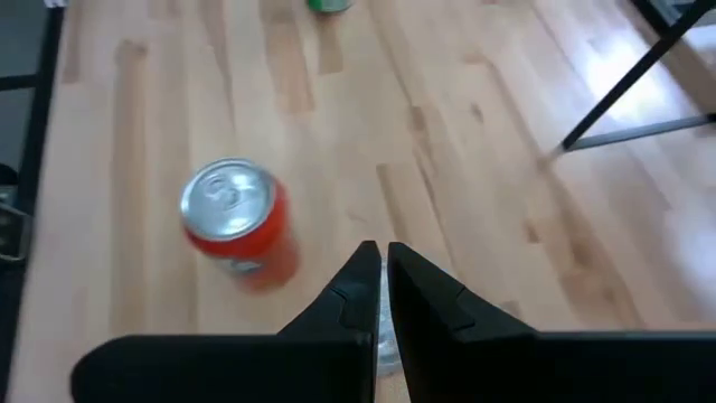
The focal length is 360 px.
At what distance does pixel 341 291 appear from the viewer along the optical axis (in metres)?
0.073

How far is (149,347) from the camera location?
1.37 inches

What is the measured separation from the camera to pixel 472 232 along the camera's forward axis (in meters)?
0.337

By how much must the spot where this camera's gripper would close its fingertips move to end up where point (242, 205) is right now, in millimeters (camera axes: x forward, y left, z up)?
(103, 77, 14)

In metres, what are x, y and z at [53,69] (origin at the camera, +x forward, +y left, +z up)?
(0.402, 0.338, 0.142)

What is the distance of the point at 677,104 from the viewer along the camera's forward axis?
1.348 feet

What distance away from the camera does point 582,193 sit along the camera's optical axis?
14.12 inches

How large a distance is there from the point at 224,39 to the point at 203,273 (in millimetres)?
279

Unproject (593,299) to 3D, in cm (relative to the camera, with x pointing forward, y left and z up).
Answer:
(31.6, -20.8, -8.9)

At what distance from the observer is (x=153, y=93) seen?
1.285ft

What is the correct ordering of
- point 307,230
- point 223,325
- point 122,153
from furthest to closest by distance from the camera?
point 122,153
point 307,230
point 223,325

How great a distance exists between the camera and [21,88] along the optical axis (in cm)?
38.9

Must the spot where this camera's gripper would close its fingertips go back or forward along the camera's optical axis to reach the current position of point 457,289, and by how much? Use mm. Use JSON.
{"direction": "back", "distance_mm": 35}

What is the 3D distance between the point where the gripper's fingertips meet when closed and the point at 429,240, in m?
0.231

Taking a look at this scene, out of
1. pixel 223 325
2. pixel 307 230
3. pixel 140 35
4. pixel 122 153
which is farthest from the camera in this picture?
pixel 140 35

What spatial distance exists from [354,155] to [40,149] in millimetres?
311

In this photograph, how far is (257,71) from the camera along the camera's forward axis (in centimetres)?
41.0

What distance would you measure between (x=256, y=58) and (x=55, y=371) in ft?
1.133

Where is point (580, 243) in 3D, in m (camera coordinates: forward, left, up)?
(0.337, -0.209, -0.043)

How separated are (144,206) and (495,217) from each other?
32.8 centimetres

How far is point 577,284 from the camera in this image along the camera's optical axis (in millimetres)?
320

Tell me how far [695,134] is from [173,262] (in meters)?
0.549

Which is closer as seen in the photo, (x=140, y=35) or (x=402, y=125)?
(x=402, y=125)

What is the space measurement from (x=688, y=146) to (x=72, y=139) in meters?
0.646

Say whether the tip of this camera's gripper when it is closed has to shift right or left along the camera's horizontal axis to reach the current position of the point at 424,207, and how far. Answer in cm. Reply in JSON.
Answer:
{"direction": "right", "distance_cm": 5.4}

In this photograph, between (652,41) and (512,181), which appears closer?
(512,181)

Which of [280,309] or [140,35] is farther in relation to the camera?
[140,35]
